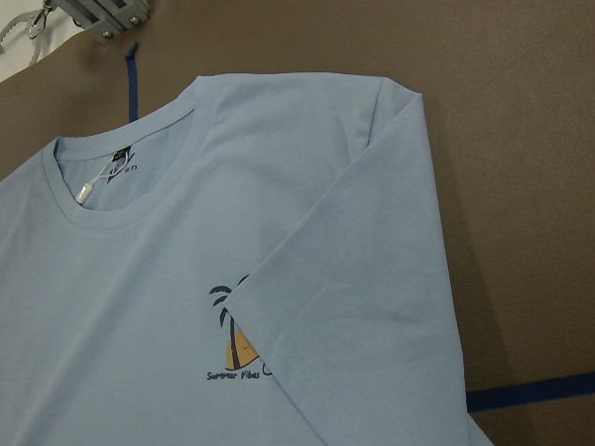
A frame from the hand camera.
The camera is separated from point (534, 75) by 28.2 cm.
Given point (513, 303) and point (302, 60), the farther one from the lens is point (302, 60).
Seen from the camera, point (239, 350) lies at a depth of 30.6 cm.
